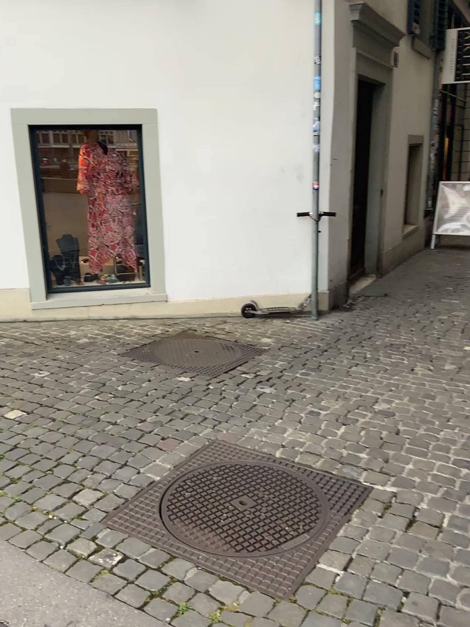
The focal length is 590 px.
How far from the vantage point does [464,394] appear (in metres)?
3.65

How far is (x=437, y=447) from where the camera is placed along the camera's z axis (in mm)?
2930

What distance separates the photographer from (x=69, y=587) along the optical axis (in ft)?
6.21

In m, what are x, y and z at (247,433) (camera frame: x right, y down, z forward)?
(0.06, 0.61, 3.03)

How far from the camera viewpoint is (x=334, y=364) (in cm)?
418

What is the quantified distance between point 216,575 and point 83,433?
4.12ft

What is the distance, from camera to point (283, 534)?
86.4 inches

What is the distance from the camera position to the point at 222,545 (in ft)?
7.02

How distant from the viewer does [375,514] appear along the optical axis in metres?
2.32

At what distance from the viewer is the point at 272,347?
15.2ft

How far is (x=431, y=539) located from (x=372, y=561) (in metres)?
0.27

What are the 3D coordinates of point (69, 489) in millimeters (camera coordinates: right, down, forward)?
(-692, 735, 2490)

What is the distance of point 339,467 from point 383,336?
237 centimetres

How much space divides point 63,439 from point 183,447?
0.59 metres

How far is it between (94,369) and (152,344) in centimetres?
75

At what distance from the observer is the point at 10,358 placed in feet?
13.6

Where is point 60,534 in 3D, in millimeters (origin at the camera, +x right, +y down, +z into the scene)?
(-638, 809, 2190)
